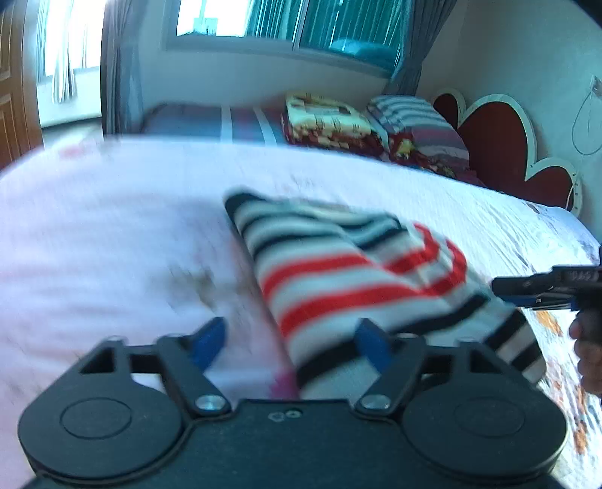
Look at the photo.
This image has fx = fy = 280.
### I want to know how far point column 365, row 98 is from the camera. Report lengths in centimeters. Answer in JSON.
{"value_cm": 171.8}

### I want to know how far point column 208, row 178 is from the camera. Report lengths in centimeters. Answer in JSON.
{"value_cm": 37.1}

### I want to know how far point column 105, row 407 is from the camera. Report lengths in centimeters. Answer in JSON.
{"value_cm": 5.1}

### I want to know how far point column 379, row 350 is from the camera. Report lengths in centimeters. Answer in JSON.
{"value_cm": 11.2}

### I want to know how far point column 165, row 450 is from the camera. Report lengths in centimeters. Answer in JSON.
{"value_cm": 4.3}

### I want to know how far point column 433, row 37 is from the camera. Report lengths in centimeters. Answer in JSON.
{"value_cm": 137.4}

